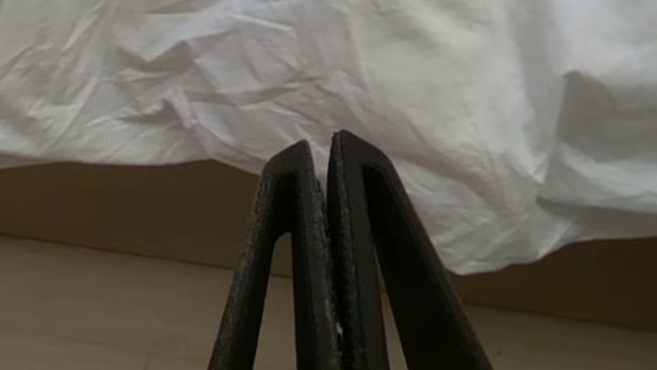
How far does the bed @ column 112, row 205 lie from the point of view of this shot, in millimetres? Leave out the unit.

870

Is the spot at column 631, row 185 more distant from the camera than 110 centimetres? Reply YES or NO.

NO

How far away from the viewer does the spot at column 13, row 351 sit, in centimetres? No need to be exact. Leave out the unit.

82

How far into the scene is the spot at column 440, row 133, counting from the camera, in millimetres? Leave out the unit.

479

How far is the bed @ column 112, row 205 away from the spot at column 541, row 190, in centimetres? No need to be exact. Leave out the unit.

51

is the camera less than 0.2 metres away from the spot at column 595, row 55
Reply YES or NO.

NO

